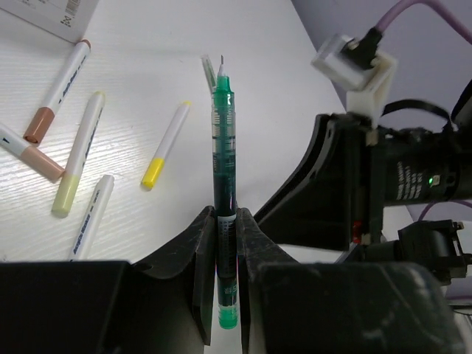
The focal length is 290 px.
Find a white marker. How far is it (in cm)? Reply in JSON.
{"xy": [92, 217], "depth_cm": 23.5}
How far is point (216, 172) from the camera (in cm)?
12.1
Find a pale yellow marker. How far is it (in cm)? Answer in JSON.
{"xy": [80, 162], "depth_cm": 24.3}
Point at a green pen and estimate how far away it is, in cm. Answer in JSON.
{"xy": [223, 147], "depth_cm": 11.7}
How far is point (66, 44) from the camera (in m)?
0.278
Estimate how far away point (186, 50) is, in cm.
38.8
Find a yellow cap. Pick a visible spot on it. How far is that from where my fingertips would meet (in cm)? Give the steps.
Where the fingertips would meet: at (226, 212), depth ≈ 14.9 cm
Yellow cap: at (153, 173), depth ≈ 28.4 cm
Ahead = object depth - fingertip depth = 28.4 - 14.9 = 13.5 cm
Right of the fingertips ≈ -7.8 cm
Down from the fingertips ≈ -2.4 cm
Straight-line distance = √(ahead² + right² + down²) = √(13.5² + (-7.8)² + (-2.4)²) = 15.8 cm
